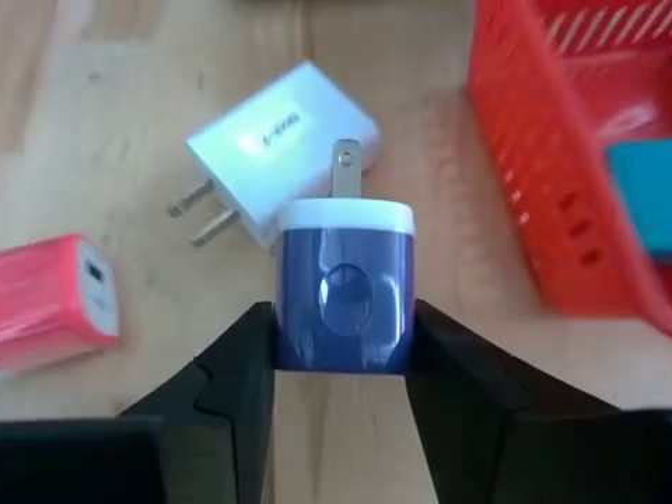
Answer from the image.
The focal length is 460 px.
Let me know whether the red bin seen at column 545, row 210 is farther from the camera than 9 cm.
yes
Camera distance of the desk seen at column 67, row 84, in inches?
6.3 in
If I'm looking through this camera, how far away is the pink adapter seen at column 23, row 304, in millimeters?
107 mm
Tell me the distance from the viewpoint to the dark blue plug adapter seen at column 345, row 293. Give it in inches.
3.4 in
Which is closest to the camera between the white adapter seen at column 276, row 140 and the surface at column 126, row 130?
the white adapter seen at column 276, row 140
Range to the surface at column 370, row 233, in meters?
0.088 m
